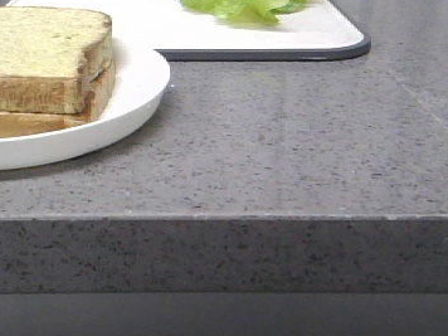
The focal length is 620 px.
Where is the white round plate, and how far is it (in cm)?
(141, 78), 39.8 cm
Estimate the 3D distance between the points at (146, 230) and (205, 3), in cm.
32.2
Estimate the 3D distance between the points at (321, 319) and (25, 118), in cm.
17.5
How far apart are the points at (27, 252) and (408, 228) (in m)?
0.162
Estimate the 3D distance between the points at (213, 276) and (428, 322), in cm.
11.9
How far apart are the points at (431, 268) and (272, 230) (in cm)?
7.3
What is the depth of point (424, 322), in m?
0.306
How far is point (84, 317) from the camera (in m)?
0.304
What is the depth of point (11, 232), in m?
0.260
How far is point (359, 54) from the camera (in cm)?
45.1
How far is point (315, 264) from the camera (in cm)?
26.7
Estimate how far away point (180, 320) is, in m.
0.304
